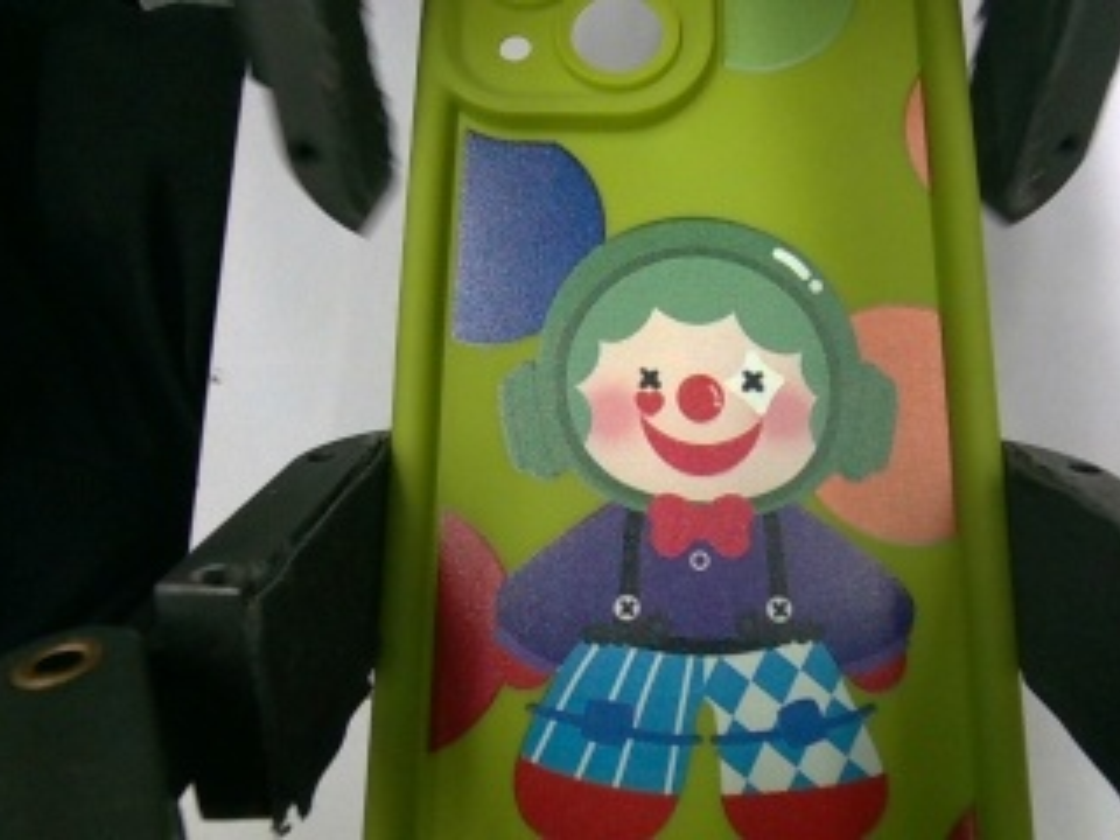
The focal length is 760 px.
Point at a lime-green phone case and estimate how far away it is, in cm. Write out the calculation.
Pixel: (698, 656)
Edges: (397, 420), (995, 420)
Size in pixels = 995 - 397 = 598 px
Real size ≈ 6.5 cm
Distance from the camera = focal length * real size / size in pixels = 760 * 6.5 / 598 = 8.3 cm
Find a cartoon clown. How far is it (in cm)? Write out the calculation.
Pixel: (701, 603)
Edges: (705, 222), (705, 747)
Size in pixels = 747 - 222 = 525 px
Real size ≈ 5.7 cm
Distance from the camera = focal length * real size / size in pixels = 760 * 5.7 / 525 = 8.3 cm
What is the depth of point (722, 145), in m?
0.090
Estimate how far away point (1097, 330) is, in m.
0.192
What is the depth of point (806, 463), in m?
0.082
